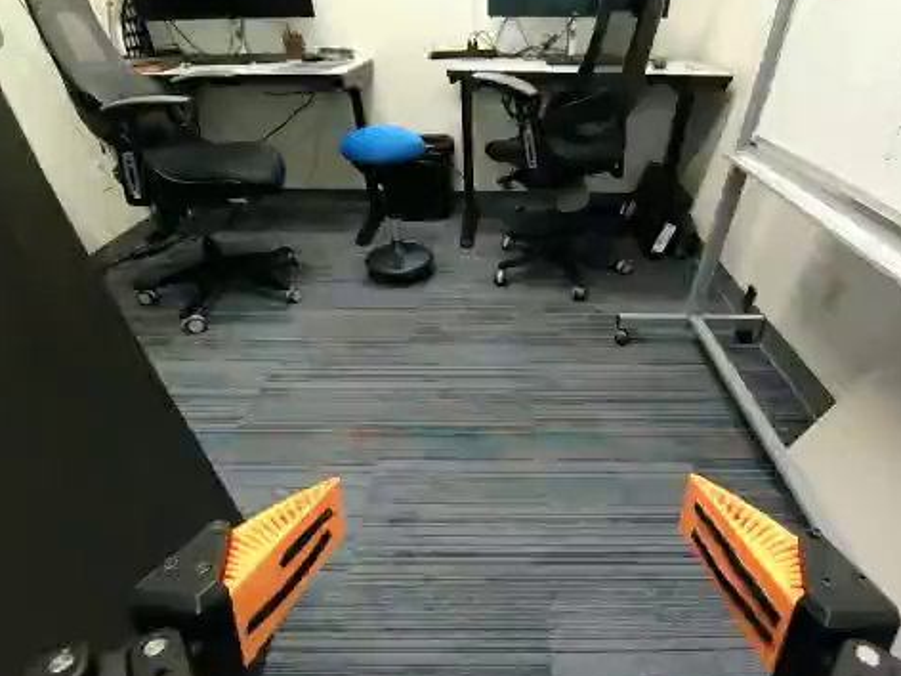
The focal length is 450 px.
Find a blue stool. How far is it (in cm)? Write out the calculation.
Location: (380, 151)
Opposite edges: (382, 124), (392, 282)
Size in the image = √((392 - 382)² + (282 - 124)²) = 158 px
Real size ≈ 61.5 cm
Depth = focal length · real size / size in the image = 450 · 61.5 / 158 = 175.2 cm
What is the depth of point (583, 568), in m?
1.043
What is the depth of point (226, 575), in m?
0.124
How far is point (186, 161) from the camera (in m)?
1.595
